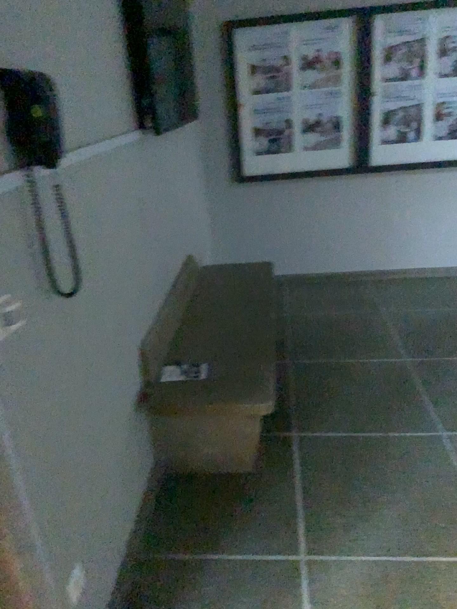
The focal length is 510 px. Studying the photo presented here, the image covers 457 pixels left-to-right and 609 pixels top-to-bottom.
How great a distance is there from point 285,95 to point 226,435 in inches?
105

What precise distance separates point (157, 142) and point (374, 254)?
7.95 ft

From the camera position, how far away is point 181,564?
1.82 metres

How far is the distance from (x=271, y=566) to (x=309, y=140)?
3.05 m

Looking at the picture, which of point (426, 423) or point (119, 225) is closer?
point (119, 225)

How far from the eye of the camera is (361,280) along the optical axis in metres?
4.19

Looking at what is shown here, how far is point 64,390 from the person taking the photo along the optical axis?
1372 millimetres

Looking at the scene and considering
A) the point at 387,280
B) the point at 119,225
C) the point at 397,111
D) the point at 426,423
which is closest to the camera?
the point at 119,225

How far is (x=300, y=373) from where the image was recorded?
2.93 m

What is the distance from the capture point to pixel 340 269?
427 cm

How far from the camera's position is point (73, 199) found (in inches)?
57.2

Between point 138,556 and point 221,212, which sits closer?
point 138,556

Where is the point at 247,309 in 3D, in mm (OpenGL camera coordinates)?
(108, -61, -2732)

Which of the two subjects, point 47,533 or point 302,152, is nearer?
point 47,533

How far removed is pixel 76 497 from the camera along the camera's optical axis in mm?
1424

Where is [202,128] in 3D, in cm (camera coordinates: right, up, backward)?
(-19, 130, -390)

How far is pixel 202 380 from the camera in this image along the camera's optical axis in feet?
6.87

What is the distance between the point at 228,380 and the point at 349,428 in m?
0.74

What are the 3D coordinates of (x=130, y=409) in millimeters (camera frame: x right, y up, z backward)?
(-366, -422, -1929)

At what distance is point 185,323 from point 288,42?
7.60 ft

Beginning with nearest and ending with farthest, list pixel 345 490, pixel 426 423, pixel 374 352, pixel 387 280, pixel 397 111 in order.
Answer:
pixel 345 490 → pixel 426 423 → pixel 374 352 → pixel 397 111 → pixel 387 280

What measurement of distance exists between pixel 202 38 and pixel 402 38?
142 cm

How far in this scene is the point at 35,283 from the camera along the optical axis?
117 centimetres
